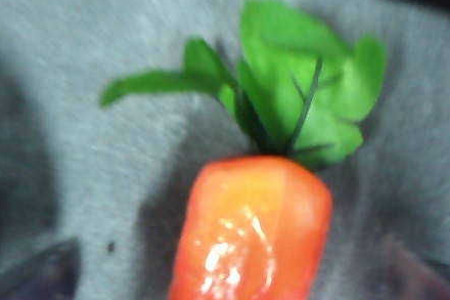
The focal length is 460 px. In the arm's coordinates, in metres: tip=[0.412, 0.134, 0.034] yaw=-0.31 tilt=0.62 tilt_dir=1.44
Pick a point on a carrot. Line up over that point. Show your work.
Carrot: at (243, 273)
Going straight down, the gripper lands at: (235, 248)
Offset right in the image ≈ 0.004 m
Offset up in the image ≈ -0.007 m
Image right, in the arm's axes = (cos(yaw), sin(yaw)) = (cos(-0.31), sin(-0.31)) = (0.952, -0.305)
Image up, in the arm's axes = (-sin(yaw), cos(yaw)) = (0.305, 0.952)
Move = offset right * image right + offset up * image up = 0.004 * (0.952, -0.305) + (-0.007) * (0.305, 0.952) = (0.002, -0.008) m
Target = tip + move = (0.412, 0.134) + (0.002, -0.008) = (0.414, 0.126) m
Distance to move = sqrt(0.002^2 + (-0.008)^2) = 0.008 m
Already lined up (within 0.02 m)? 0.008 < 0.02, so yes
